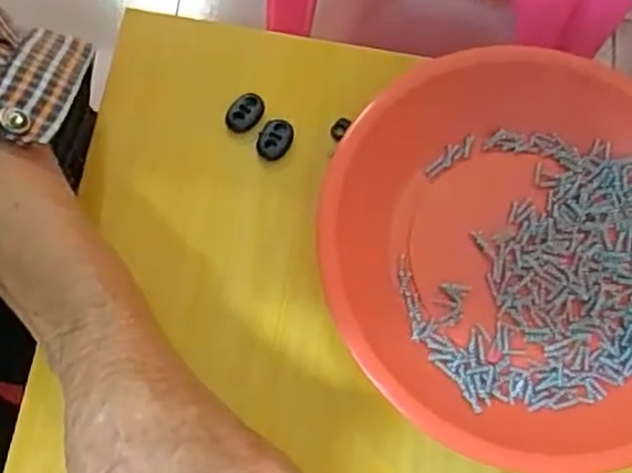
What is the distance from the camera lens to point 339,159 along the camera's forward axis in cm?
32.9

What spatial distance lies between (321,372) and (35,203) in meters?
0.141

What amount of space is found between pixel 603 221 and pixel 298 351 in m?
0.161

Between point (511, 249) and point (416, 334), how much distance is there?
63mm

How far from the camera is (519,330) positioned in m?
0.325

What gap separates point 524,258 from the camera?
0.334m

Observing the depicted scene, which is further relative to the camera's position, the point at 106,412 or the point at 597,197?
the point at 597,197

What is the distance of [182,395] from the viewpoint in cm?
24.2

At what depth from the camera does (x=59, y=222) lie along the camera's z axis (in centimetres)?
27.4

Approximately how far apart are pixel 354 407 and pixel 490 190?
125 millimetres

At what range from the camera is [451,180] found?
0.346 meters

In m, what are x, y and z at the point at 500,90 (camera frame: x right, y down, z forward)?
(0.091, -0.072, 0.345)

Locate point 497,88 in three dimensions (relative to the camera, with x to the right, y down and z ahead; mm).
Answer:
(89, -72, 344)

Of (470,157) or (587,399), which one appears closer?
(587,399)

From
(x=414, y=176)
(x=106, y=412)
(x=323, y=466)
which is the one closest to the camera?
(x=106, y=412)

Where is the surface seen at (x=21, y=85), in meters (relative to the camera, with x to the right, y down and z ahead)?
(-0.124, -0.063, 0.294)

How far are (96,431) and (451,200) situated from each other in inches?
7.71

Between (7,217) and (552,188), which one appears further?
(552,188)

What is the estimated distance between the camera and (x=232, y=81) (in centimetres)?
34.7

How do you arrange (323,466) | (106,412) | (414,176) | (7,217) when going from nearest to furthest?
(106,412) < (7,217) < (323,466) < (414,176)

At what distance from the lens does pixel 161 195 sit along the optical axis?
334 millimetres

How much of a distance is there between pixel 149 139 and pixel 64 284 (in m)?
0.101

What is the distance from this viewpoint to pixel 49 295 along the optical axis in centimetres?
26.3
